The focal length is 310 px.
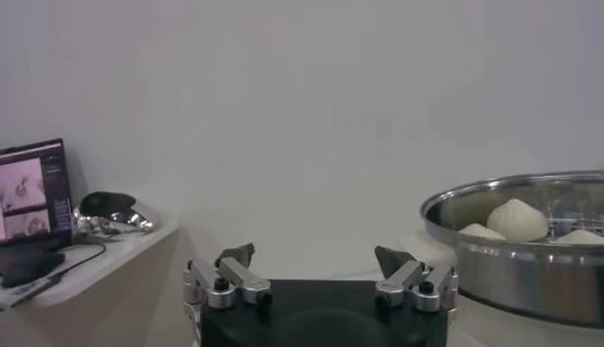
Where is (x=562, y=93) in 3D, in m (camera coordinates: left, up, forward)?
(-0.544, 0.171, 0.646)

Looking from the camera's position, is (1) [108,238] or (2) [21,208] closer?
(1) [108,238]

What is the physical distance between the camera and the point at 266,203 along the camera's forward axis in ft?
2.478

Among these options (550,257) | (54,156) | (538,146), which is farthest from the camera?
(54,156)

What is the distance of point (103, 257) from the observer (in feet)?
1.872

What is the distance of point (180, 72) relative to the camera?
28.73 inches

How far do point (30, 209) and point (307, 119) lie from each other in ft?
2.366

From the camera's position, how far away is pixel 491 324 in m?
0.334

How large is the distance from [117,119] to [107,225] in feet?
0.851

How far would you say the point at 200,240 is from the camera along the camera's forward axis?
30.83 inches

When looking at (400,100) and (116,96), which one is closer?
(400,100)

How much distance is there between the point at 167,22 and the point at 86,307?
775 mm

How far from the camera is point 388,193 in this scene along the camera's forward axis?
726 millimetres

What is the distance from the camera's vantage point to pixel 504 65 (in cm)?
65.8

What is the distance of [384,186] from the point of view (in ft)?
2.377

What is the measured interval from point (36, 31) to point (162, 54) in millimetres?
322

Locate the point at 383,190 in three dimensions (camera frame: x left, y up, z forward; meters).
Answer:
(-0.187, -0.037, 0.726)
